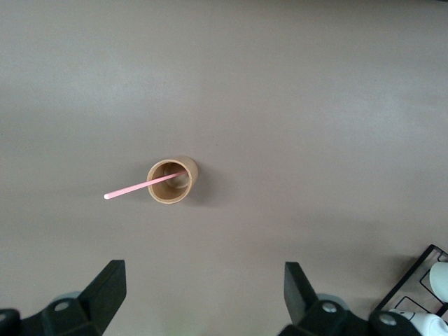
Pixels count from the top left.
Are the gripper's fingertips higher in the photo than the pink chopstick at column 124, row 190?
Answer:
No.
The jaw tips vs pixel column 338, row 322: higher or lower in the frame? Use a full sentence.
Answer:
In the frame, the jaw tips appear higher than pixel column 338, row 322.
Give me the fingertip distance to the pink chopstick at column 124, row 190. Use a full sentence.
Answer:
Distance from the claw tips to the pink chopstick at column 124, row 190 is estimated at 294 mm.
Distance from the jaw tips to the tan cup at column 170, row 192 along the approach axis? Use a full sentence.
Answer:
The axial distance from the jaws to the tan cup at column 170, row 192 is 402 mm.
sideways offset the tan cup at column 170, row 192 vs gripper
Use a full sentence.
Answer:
The arm's lateral step to align the jaws with the tan cup at column 170, row 192 is 101 mm left.
